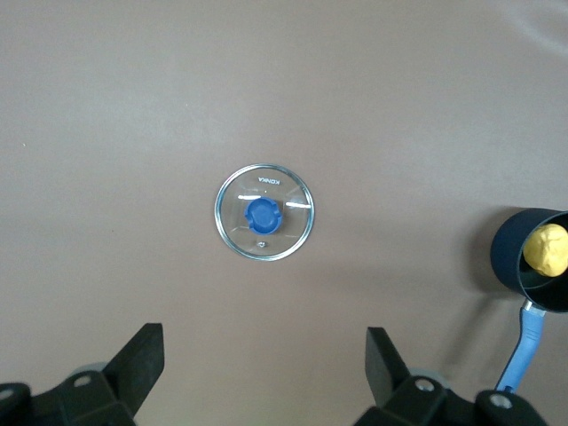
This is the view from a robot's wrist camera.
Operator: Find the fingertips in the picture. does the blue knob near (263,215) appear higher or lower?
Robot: Higher.
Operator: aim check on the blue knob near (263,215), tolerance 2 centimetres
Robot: No.
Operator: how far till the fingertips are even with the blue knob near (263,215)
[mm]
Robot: Approximately 391 millimetres.
